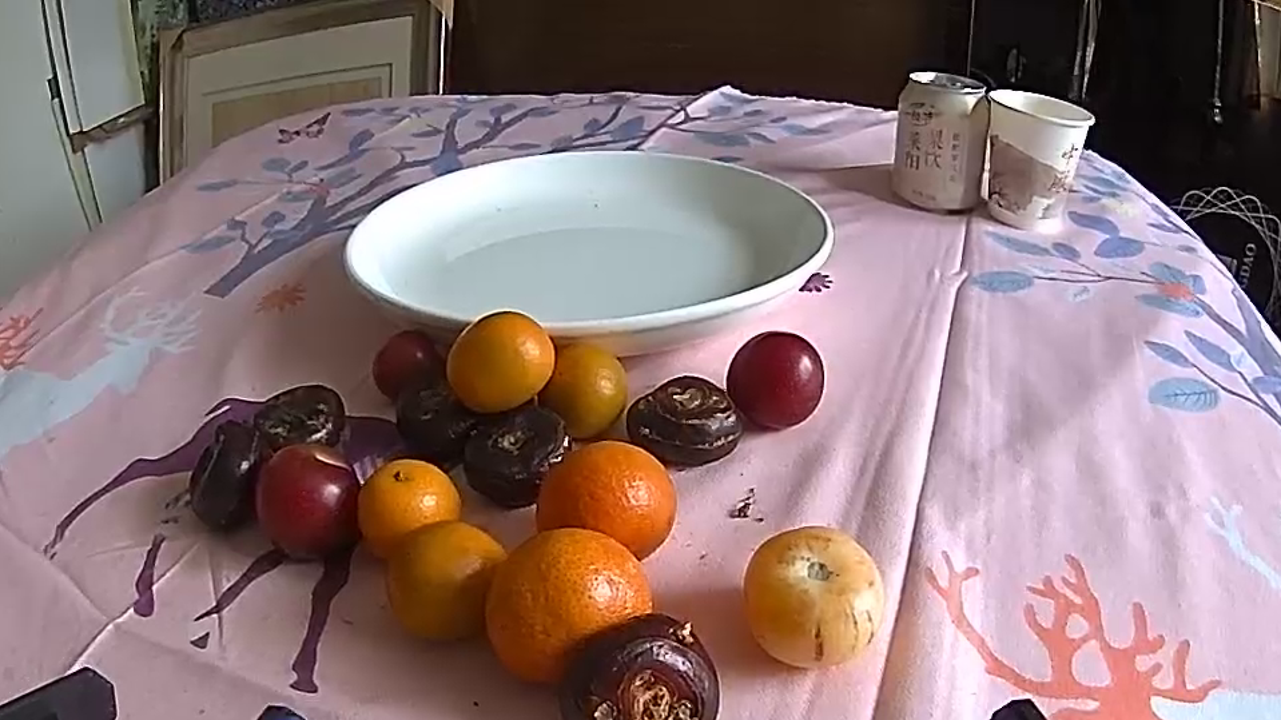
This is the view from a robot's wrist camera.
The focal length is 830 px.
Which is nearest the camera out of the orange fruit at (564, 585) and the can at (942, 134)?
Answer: orange fruit
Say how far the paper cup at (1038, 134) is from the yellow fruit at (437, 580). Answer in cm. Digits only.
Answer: 45.0
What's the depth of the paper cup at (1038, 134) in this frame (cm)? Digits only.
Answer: 45.0
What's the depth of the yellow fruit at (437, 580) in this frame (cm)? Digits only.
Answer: 23.5
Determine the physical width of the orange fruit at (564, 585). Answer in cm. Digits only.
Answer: 3.2
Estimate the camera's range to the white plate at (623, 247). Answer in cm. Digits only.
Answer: 46.1
